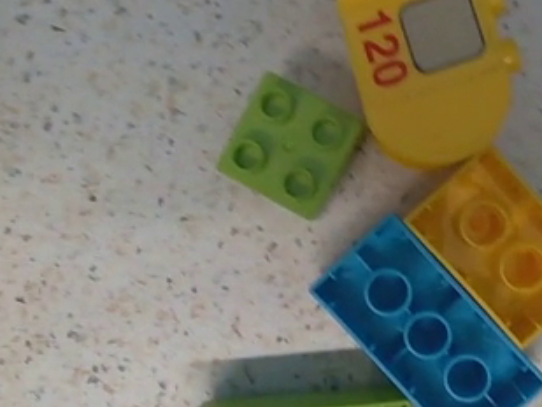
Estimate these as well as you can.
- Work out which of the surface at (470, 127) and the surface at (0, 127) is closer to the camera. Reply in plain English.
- It looks like the surface at (470, 127) is nearer.
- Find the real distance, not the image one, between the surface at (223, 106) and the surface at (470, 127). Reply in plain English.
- The distance is about 7.9 centimetres.
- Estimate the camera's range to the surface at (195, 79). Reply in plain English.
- It's about 21.9 centimetres away.
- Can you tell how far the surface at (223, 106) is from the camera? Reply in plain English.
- 21.7 centimetres, roughly.
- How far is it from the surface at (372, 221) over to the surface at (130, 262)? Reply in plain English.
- I get 7.7 centimetres.
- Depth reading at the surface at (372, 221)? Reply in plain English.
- The camera is 20.8 centimetres from the surface at (372, 221).
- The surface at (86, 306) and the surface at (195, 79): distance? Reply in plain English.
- They're about 7.9 centimetres apart.
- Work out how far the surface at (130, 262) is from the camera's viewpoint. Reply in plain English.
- 22.1 centimetres or so.
